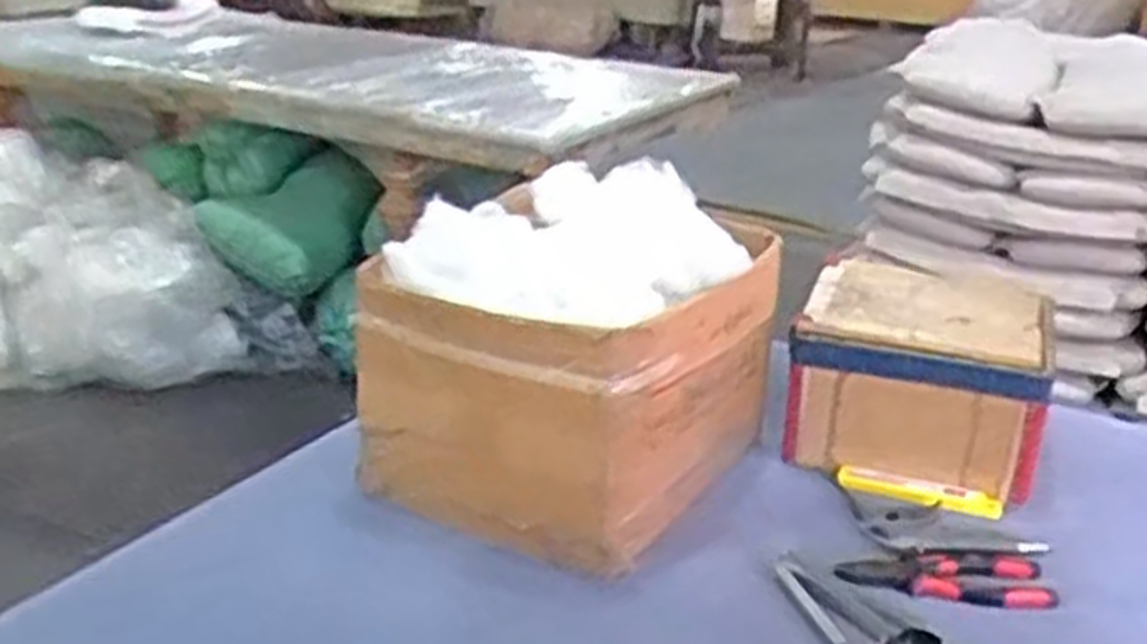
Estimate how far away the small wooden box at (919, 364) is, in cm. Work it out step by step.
Endpoints: (790, 357), (1050, 399)
Physical size ≈ 23.7 cm
Size in the image = √((1050 − 790)² + (399 − 357)²) = 263 px
Focal length ≈ 1220 px
Distance = focal length × physical size / size in the image = 1220 × 23.7 / 263 = 109.9 cm
